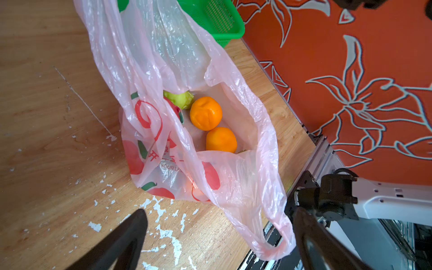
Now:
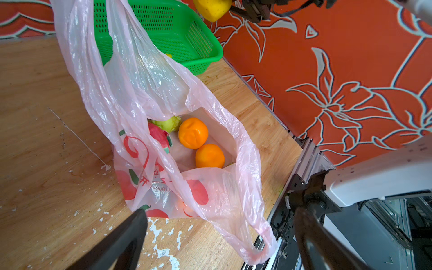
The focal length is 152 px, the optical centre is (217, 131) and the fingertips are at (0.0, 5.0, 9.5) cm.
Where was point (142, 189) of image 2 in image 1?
[150, 165]
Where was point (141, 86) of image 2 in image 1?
[157, 50]
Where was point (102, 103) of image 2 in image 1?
[113, 55]
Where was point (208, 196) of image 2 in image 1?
[220, 181]
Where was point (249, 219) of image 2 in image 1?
[268, 211]
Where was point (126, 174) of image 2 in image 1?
[134, 146]
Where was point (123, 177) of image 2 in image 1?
[130, 148]
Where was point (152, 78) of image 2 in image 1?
[170, 42]
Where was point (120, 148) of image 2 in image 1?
[131, 114]
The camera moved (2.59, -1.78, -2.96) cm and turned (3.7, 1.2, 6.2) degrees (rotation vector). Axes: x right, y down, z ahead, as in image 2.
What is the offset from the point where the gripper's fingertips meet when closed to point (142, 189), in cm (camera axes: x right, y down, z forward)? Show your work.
Match in image 1: (150, 165)
Lens distortion: small
Corrected for the turn = (150, 165) rotated by (-3.7, -1.2, -6.2) degrees = (150, 183)
Disparity in x = 150 - 142 = 8 px, too small to triangulate
Depth ~ 25.0 cm
Right of the camera ~ -12.4 cm
Down from the camera ~ 9.0 cm
From the fingertips = (right, down, depth) - fingertips = (-12.4, 9.0, 25.0) - (0.0, 5.0, 9.5) = (-12.4, 4.0, 15.5) cm
Would the fingertips close on that exact spot? no
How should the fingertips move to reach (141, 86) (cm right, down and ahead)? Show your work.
Match in image 1: (157, 50)
Lens distortion: small, but non-square pixels can throw off triangulation
Depth ~ 25.9 cm
Right of the camera ~ -13.0 cm
Down from the camera ~ -7.2 cm
From the fingertips = (right, down, depth) - fingertips = (-13.0, -7.2, 25.9) - (0.0, 5.0, 9.5) = (-13.0, -12.2, 16.4) cm
Would the fingertips close on that exact spot? no
